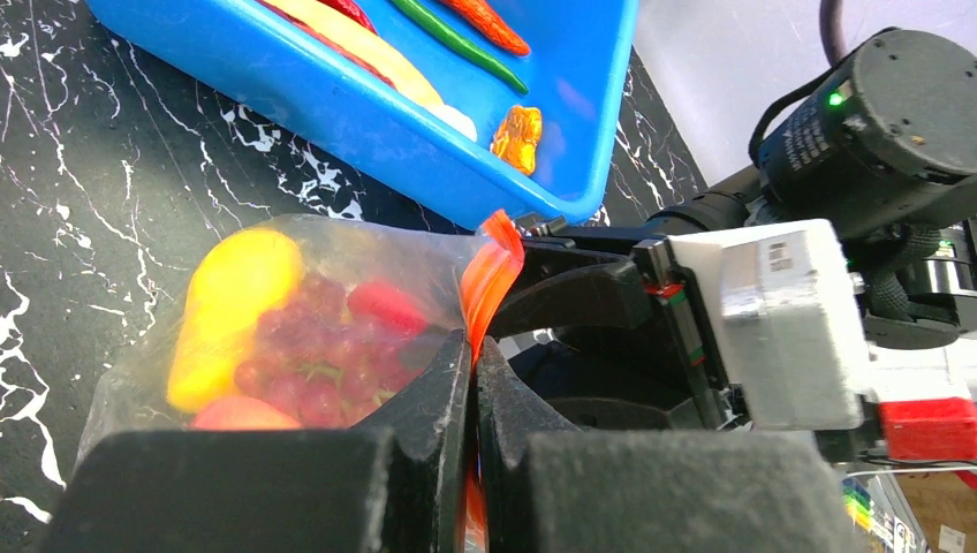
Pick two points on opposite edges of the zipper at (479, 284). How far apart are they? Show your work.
Physical size: about 1.2 cm
Endpoints: (462, 278), (505, 295)
Size in the image = sqrt((505 - 462)^2 + (295 - 278)^2) = 46 px
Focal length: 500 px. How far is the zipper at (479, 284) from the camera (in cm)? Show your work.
Depth = focal length * physical size / size in the image = 500 * 1.2 / 46 = 13.0 cm
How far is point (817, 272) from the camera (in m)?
0.120
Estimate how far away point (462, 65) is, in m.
0.496
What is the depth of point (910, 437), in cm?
11.3
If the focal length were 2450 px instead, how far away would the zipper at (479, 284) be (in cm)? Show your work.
Depth = focal length * physical size / size in the image = 2450 * 1.2 / 46 = 63.9 cm
